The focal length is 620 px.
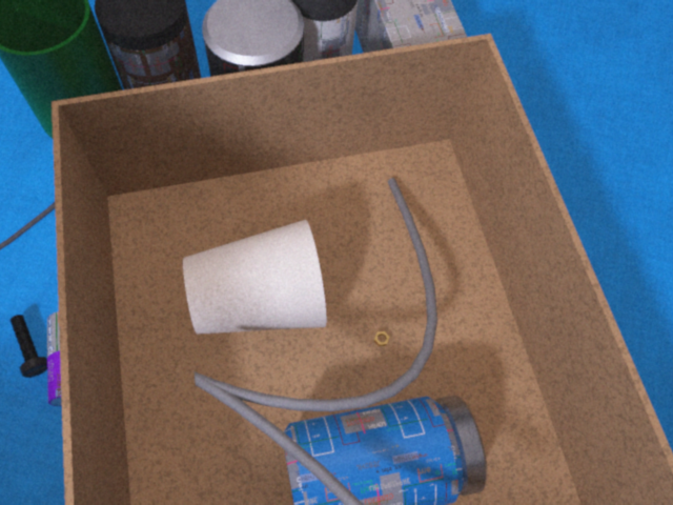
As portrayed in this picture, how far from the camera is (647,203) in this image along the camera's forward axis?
0.53 meters

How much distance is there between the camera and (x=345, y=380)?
44.8 centimetres

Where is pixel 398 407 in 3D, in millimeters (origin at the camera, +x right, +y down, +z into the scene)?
(38, 96, 390)

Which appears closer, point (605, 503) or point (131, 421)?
point (605, 503)

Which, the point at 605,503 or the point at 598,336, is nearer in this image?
the point at 598,336

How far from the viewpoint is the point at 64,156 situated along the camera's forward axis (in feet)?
1.28

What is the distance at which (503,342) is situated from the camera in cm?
46.7

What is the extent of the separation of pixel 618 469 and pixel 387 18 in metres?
0.36

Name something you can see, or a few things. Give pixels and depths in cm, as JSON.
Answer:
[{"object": "jar", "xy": [392, 453], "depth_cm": 36.5}, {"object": "mug", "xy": [57, 64], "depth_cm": 43.8}, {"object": "bolt", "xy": [27, 349], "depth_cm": 43.2}]

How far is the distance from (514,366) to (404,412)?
0.382 feet

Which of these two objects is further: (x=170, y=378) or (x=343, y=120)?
(x=343, y=120)

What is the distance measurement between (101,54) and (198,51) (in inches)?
4.76

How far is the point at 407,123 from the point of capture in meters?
0.51

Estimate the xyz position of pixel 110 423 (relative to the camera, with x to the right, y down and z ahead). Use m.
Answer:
(-0.144, 0.109, 0.389)

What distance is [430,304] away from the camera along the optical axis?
0.42 metres

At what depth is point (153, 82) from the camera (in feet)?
1.62

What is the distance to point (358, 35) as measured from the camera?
0.59 meters

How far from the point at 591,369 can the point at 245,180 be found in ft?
0.96
